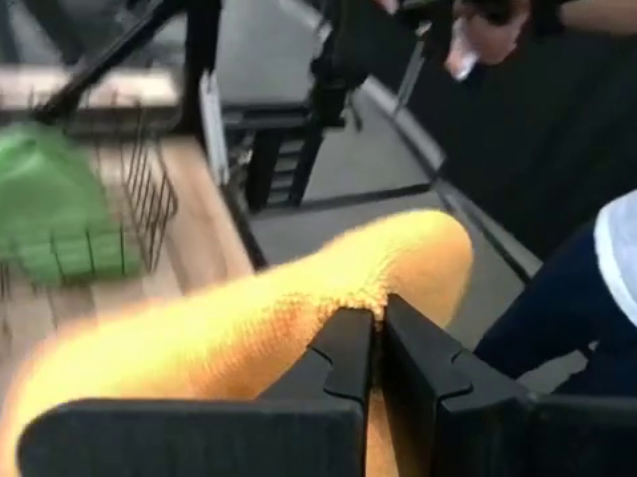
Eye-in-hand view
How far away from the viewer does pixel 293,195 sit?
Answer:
Approximately 85.1 centimeters.
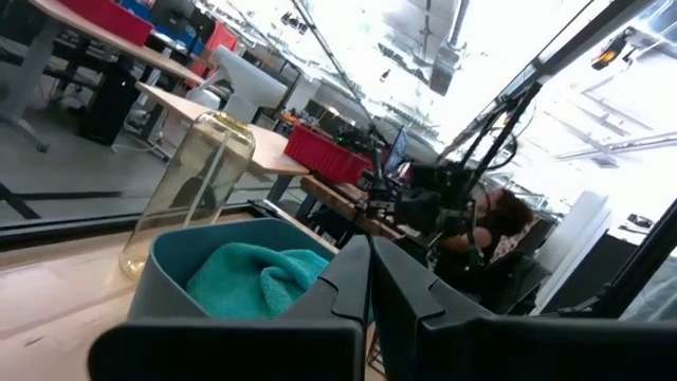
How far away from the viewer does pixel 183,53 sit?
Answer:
Approximately 409.8 centimeters.
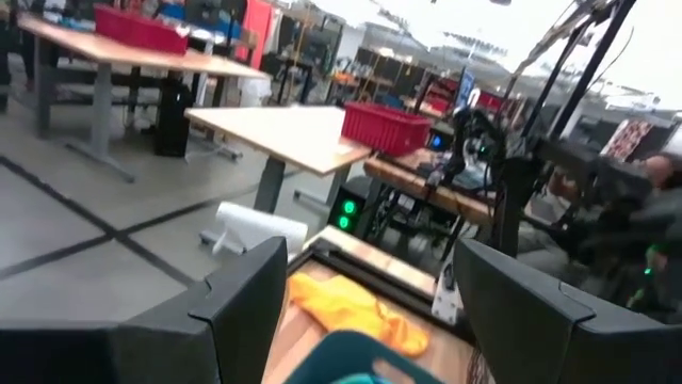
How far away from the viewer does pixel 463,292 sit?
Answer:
Approximately 10.0 centimeters.
